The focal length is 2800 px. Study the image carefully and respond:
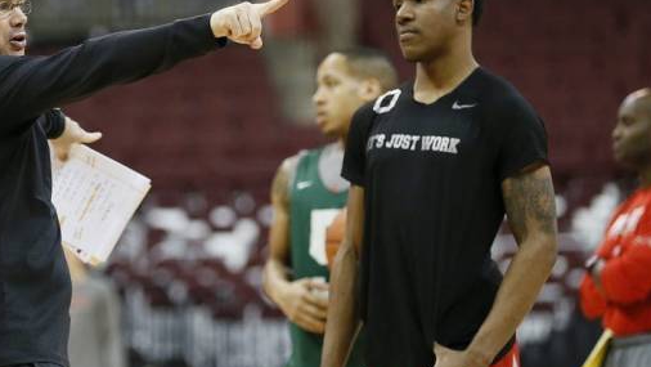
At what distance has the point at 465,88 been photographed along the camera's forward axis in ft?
22.0

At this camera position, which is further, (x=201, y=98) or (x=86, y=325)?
(x=201, y=98)

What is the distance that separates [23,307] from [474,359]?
1015 mm

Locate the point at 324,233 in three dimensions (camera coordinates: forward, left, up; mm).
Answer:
(9258, 2, -166)

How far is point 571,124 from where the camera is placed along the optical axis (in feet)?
101

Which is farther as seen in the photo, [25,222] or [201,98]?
[201,98]

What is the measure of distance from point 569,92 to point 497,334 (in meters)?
26.8

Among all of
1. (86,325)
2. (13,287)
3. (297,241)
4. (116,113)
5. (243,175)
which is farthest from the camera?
(116,113)

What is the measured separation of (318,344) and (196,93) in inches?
1021

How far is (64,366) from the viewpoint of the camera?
646cm

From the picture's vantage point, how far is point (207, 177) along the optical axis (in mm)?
27751

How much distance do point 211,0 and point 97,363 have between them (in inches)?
977

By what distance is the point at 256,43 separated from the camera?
6104 millimetres

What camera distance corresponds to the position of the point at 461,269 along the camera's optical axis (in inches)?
258

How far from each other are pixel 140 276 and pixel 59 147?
1713 cm

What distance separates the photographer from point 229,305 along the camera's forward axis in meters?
23.4

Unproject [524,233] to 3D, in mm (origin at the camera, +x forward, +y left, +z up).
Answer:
(6451, -457, -115)

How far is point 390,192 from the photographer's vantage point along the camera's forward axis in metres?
6.71

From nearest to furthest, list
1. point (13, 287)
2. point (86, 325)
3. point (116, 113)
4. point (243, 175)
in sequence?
1. point (13, 287)
2. point (86, 325)
3. point (243, 175)
4. point (116, 113)

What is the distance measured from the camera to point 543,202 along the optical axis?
6.42 metres

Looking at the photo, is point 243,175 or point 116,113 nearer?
point 243,175

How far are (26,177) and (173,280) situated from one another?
18822 millimetres

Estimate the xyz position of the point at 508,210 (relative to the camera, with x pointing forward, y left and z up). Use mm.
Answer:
(6494, -424, -63)
